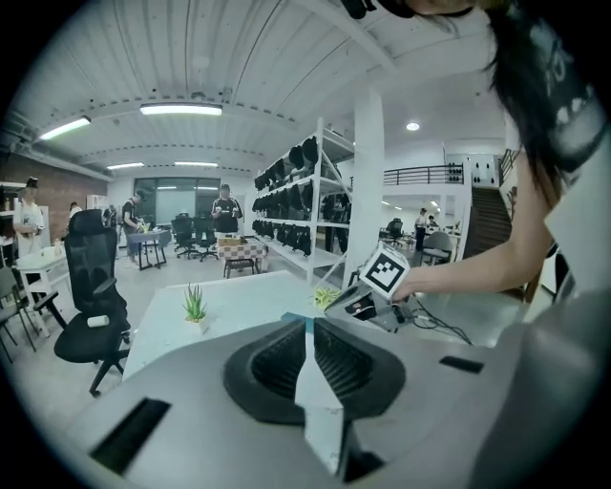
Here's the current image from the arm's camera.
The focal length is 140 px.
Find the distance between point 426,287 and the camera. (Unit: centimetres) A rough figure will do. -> about 22 centimetres
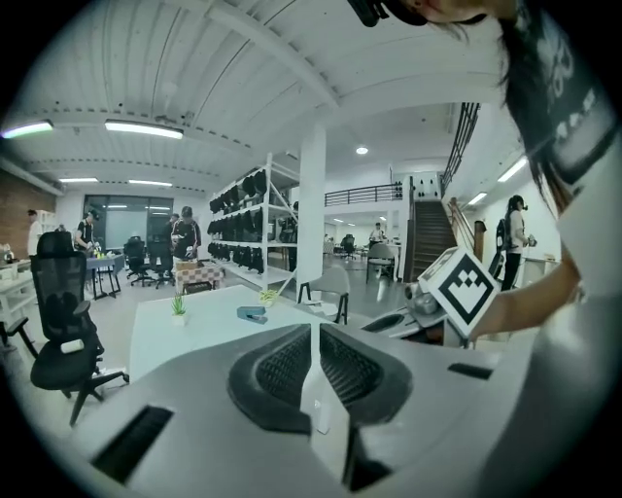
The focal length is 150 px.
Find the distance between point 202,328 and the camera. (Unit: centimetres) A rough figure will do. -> about 42 centimetres
